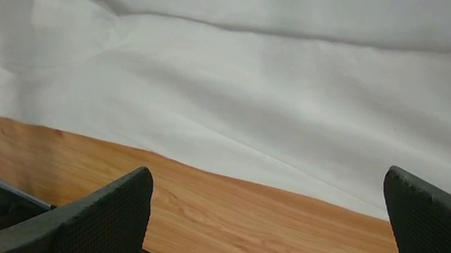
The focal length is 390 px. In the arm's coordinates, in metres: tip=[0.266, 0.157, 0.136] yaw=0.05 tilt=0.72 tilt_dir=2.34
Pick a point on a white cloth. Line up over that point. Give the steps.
White cloth: at (300, 37)
Going straight down, the gripper lands at: (366, 99)
Offset right in the picture ≈ -0.047 m
Offset up in the picture ≈ 0.035 m
Picture right, in the arm's axes = (cos(yaw), sin(yaw)) = (cos(0.05), sin(0.05)) = (0.999, 0.050)
Picture up, in the arm's axes = (-sin(yaw), cos(yaw)) = (-0.050, 0.999)
Move = offset right × picture right + offset up × picture up = -0.047 × (0.999, 0.050) + 0.035 × (-0.050, 0.999) = (-0.049, 0.033) m
Target = tip + move = (0.266, 0.157) + (-0.049, 0.033) = (0.217, 0.190) m
Distance to move = √((-0.049)² + 0.033²) = 0.059 m
Lined up before moving (within 0.02 m)? 0.059 ≥ 0.02, so no
